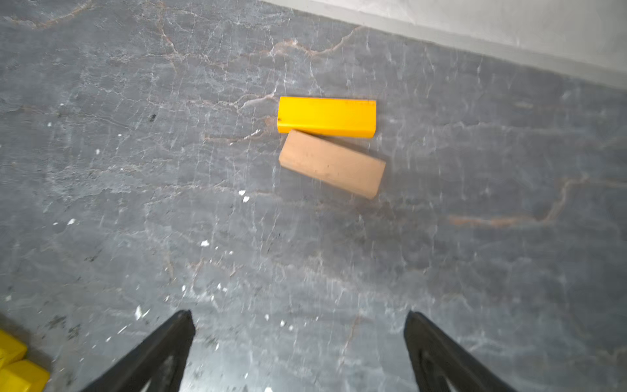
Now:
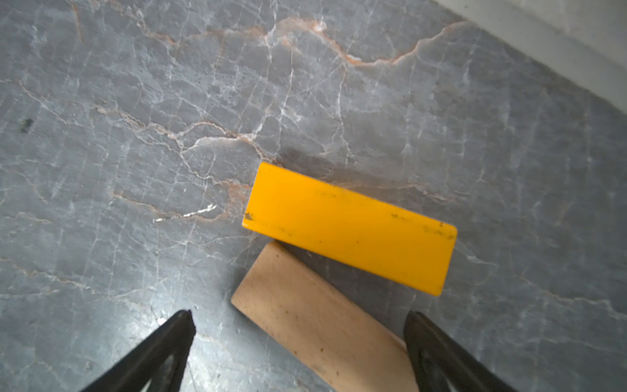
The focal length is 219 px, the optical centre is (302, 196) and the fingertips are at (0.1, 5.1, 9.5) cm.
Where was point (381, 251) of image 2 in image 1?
[344, 118]
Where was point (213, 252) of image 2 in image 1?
[262, 151]
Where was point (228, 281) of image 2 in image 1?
[273, 163]
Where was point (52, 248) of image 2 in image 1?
[174, 172]
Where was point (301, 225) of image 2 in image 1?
[305, 117]
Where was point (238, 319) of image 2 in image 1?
[282, 179]
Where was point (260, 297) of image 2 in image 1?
[292, 152]
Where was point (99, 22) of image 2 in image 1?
[185, 64]
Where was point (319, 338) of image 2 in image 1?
[325, 161]
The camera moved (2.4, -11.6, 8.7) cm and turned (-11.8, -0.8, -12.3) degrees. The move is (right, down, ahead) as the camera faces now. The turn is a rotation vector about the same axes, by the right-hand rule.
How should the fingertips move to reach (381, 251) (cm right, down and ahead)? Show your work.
Match in image 1: (344, 118)
Lens distortion: small, but non-square pixels can throw off triangulation
Estimated depth ~ 9.4 cm
Right of the camera ~ 3.4 cm
Down from the camera ~ 2.2 cm
From the fingertips = (right, down, depth) - fingertips = (3.4, 2.2, 9.4) - (0.1, 5.1, 9.5) = (3.3, -2.9, -0.1) cm
Between the fingers? no
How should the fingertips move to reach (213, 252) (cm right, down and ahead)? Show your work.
Match in image 1: (262, 151)
Lens distortion: small
With the camera's turn undone = (262, 151) rotated by (11.8, 0.8, 12.3) degrees = (279, 94)
Parallax in y = 94 - 252 = -158 px
Pixels from centre = 94 - 196 = -102 px
Depth = (focal length * move down - pixels from centre * move ahead) / parallax = (219 * (-11.6) - (-102) * 8.7) / (-158) = (-2540.4 - (-887.4)) / (-158) = -1653 / (-158) = 10.5 cm
Right of the camera ~ -4.2 cm
Down from the camera ~ 2.5 cm
From the fingertips = (right, down, depth) - fingertips = (-4.2, 2.5, 10.5) - (0.1, 5.1, 9.5) = (-4.3, -2.6, 1.0) cm
Between the fingers? no
